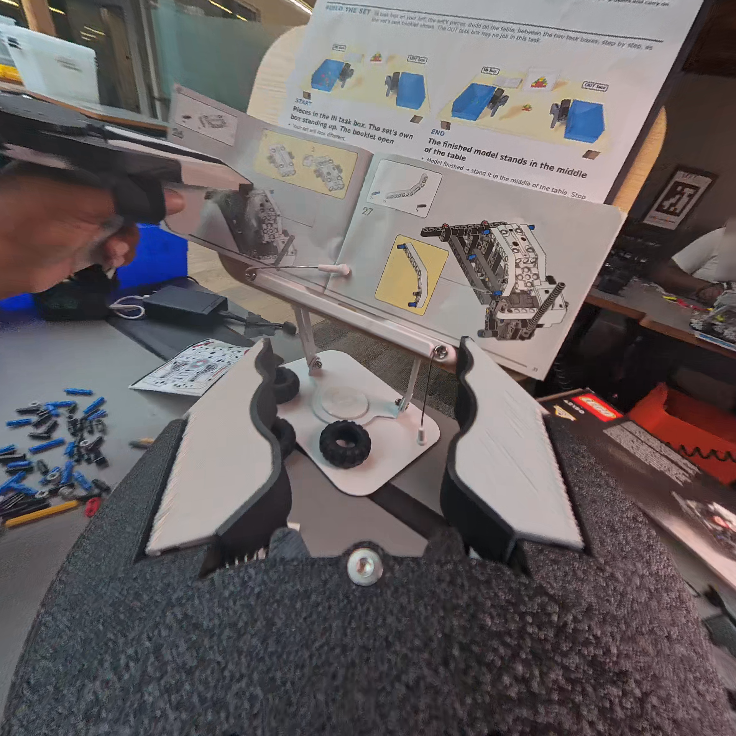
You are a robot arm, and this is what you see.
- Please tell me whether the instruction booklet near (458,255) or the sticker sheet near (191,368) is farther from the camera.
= sticker sheet
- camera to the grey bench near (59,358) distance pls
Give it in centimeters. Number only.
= 38.1
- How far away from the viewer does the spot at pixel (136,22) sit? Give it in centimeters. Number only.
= 431.0
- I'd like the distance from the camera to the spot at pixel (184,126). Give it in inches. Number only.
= 11.7
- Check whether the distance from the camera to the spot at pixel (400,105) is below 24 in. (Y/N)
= Y
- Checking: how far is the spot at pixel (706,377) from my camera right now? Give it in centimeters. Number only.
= 169.5
